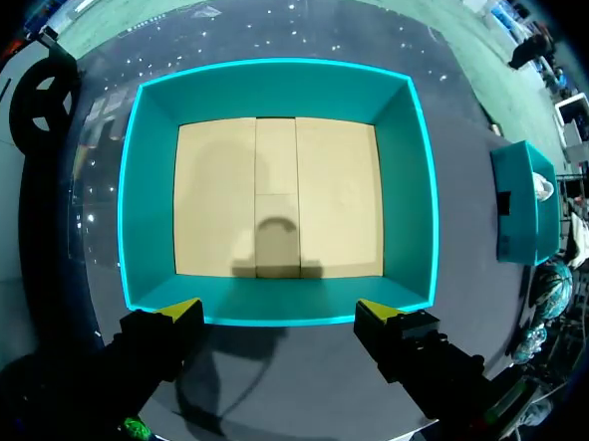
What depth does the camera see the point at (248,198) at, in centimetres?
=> 32.5 cm
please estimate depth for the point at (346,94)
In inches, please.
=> 10.3 in
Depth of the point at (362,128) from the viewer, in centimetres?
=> 33.8 cm
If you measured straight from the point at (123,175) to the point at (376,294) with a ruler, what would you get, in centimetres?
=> 34.9 cm
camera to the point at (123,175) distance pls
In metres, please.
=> 0.186 m
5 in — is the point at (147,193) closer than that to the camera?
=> No
